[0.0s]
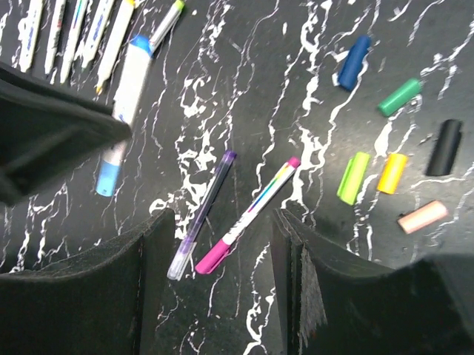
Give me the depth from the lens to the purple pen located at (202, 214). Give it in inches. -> Around 11.1 in
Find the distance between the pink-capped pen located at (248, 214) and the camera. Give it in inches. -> Around 10.3 in
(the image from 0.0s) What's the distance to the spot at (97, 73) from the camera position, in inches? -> Around 13.8 in
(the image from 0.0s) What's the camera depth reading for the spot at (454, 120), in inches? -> Around 8.0 in
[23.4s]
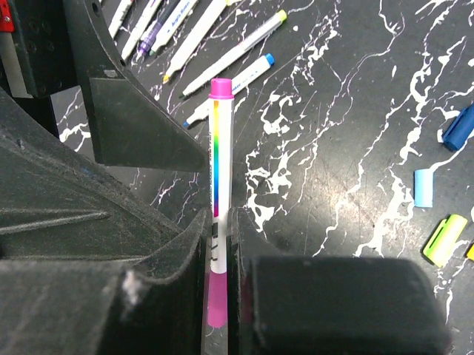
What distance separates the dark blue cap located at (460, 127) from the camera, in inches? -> Around 9.0 in
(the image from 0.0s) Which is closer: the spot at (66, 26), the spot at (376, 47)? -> The spot at (376, 47)
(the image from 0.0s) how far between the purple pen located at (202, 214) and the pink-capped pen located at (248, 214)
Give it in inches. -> Around 1.9 in
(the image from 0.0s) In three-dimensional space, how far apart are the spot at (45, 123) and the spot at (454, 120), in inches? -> Around 10.5 in
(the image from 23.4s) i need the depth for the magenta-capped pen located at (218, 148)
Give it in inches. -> Around 5.1 in
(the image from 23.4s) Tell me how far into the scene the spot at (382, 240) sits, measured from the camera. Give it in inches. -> Around 9.5 in
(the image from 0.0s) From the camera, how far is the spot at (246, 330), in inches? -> Around 10.5 in
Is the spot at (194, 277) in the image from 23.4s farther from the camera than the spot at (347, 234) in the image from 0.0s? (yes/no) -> No
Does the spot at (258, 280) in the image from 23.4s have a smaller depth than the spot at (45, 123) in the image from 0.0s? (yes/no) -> Yes
